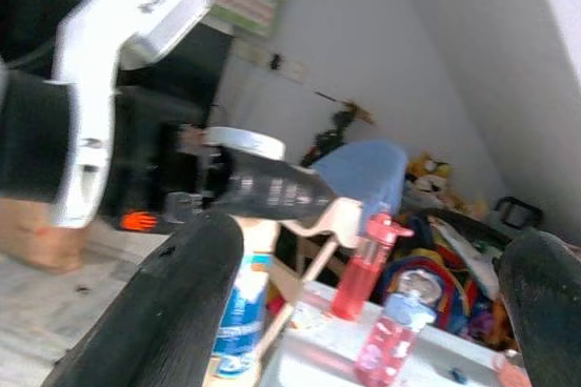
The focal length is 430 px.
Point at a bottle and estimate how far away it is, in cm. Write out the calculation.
Location: (365, 263)
Opposite edges: (335, 313), (393, 222)
Size in the image = √((393 - 335)² + (313 - 222)²) = 108 px
Actual size ≈ 25.4 cm
Depth = focal length · actual size / size in the image = 430 · 25.4 / 108 = 101.1 cm
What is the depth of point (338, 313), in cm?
101.0
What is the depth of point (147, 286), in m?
0.069
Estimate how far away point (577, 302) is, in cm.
7.3
